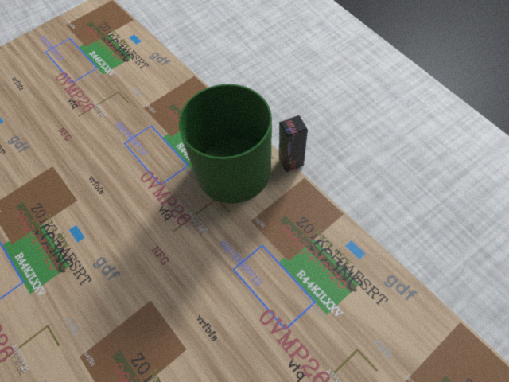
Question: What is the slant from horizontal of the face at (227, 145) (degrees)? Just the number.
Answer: 0

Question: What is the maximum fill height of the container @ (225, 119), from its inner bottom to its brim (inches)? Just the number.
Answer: 2.6

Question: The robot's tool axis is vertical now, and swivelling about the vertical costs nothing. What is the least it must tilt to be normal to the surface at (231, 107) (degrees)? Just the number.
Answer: 89

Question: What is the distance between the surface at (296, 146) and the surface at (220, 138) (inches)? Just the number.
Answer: 3.0

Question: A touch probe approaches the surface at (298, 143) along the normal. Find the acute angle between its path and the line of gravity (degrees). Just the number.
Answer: 90

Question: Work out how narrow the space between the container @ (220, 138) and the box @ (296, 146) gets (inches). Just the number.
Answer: 0.3

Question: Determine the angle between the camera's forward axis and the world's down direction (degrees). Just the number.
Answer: 29

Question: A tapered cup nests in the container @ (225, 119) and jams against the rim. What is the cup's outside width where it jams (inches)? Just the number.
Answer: 2.5

